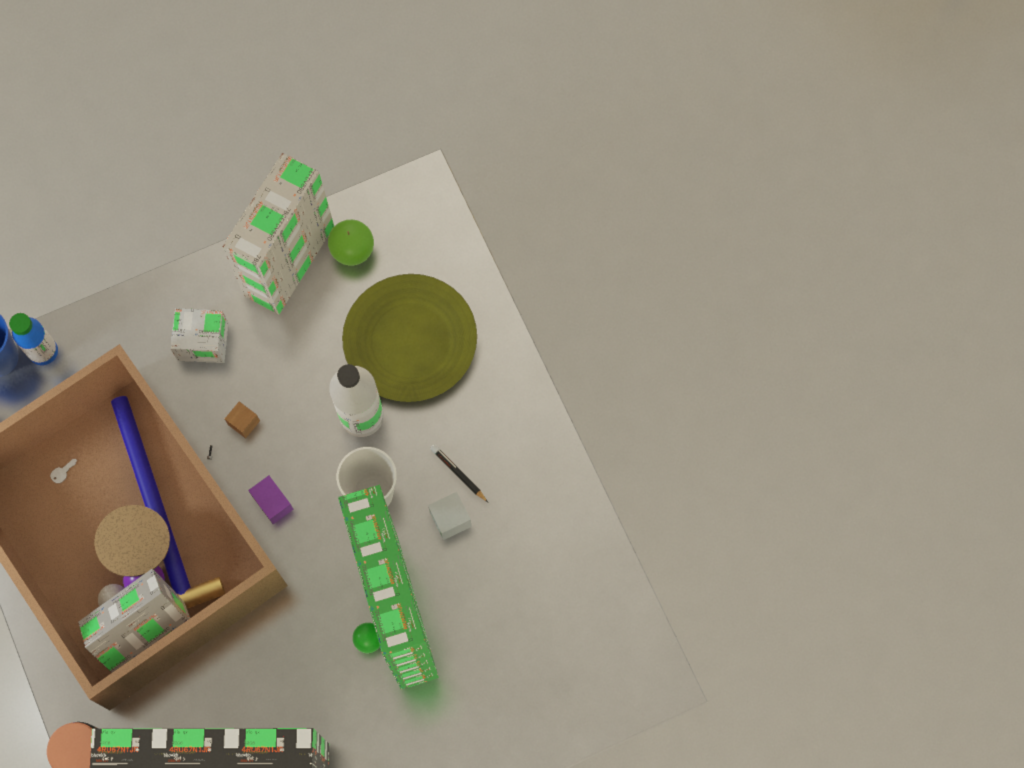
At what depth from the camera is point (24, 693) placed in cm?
329.9

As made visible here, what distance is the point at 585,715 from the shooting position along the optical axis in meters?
2.530

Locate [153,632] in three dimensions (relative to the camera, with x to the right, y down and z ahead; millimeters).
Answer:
(-490, 340, 2489)

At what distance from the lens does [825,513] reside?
3.376 metres

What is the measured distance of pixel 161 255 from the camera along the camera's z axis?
3.548 metres

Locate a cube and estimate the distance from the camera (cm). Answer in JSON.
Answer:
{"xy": [242, 419], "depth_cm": 262.9}

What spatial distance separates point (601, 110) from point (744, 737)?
1.256 m

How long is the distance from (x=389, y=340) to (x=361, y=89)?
1.096 meters

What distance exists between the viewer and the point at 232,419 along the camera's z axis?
2630 millimetres

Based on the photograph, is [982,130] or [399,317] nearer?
[399,317]

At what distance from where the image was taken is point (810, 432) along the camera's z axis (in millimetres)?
3422

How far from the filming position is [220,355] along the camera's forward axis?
2.657 metres

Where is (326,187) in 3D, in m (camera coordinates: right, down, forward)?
(-0.365, -0.387, 3.585)

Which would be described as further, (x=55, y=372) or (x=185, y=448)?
(x=55, y=372)

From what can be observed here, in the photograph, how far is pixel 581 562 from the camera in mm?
2594

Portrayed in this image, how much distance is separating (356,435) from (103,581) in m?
0.415

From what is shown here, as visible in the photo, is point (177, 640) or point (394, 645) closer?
point (394, 645)

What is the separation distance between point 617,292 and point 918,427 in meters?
0.624
